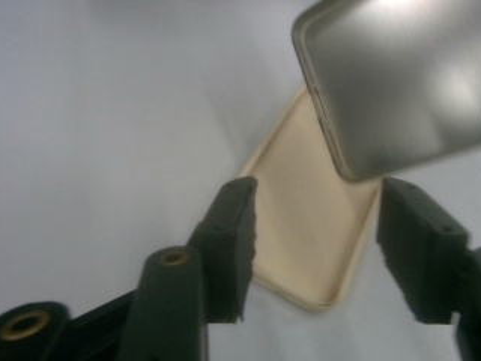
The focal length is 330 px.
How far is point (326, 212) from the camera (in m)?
0.201
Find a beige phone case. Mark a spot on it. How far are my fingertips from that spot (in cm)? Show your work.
Where the fingertips would meet: pixel (313, 199), depth ≈ 11.2 cm
Beige phone case: pixel (313, 208), depth ≈ 20.0 cm
Ahead = object depth − fingertip depth = 20.0 − 11.2 = 8.8 cm
Right of the fingertips ≈ 0.7 cm
Down from the fingertips ≈ 1.0 cm
Distance = √(ahead² + right² + down²) = √(8.8² + 0.7² + 1.0²) = 8.9 cm
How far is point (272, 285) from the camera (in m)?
0.171
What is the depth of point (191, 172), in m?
0.193
